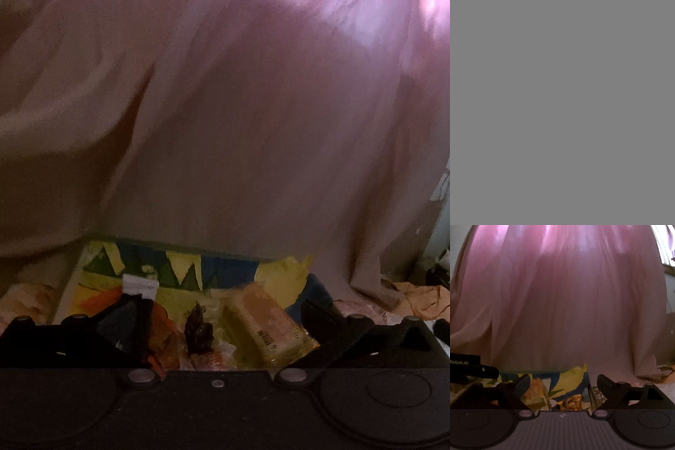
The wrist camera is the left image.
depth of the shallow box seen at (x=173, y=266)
0.371m from the camera.
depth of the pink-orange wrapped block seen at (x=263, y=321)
0.251m from the camera.
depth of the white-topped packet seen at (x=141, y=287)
0.291m from the camera.
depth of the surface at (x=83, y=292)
0.272m from the camera.
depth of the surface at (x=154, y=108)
0.284m from the camera.
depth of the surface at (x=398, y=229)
0.556m from the camera.
